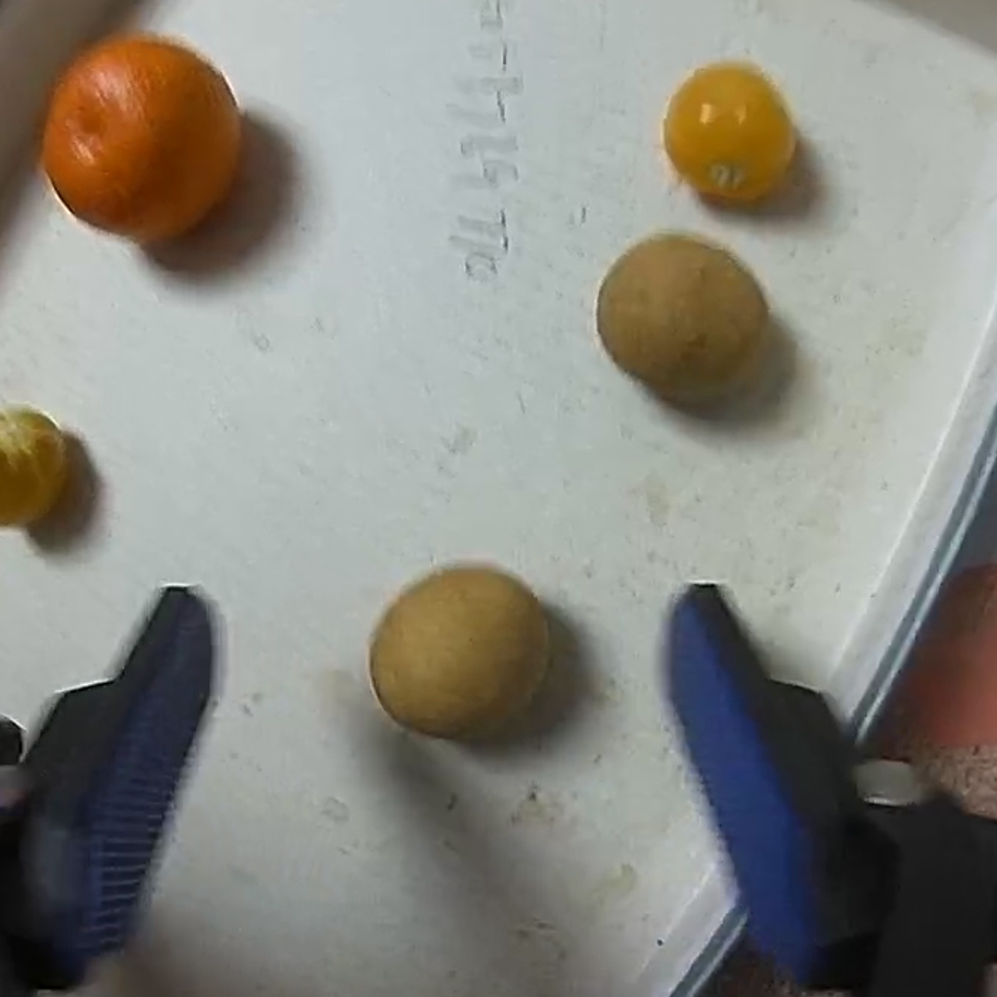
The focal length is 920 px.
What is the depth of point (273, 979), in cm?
14.0
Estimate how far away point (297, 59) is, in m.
0.181
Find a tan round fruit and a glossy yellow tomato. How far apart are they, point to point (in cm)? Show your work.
Tan round fruit: pixel (463, 638), depth ≈ 12.2 cm
Glossy yellow tomato: pixel (729, 124), depth ≈ 13.3 cm
Difference across the image ≈ 8.5 cm
Depth difference = 13.3 - 12.2 = 1.1 cm
Distance = √(difference across the image² + depth difference²) = √(8.5² + 1.1²) = 8.6 cm
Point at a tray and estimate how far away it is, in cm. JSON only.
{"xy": [397, 963], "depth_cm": 13.5}
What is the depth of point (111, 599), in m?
0.165
